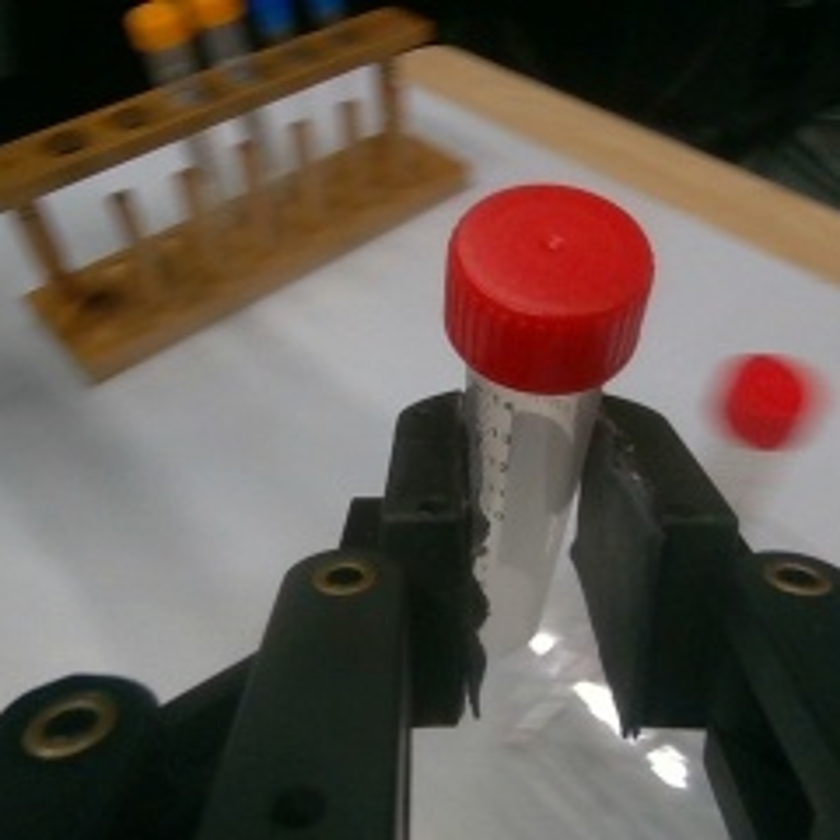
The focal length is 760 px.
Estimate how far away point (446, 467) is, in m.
0.082
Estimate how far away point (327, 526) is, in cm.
29.2
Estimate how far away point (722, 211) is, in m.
0.463
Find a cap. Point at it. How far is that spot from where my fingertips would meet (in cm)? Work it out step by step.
Where the fingertips would meet: pixel (510, 463), depth ≈ 11.2 cm
Cap: pixel (768, 397), depth ≈ 16.2 cm
Forward = object depth − fingertip depth = 16.2 − 11.2 = 5.0 cm
Right of the fingertips ≈ 5.9 cm
Down from the fingertips ≈ -1.1 cm
Total distance = √(forward² + right² + down²) = √(5.0² + 5.9² + (-1.1)²) = 7.8 cm
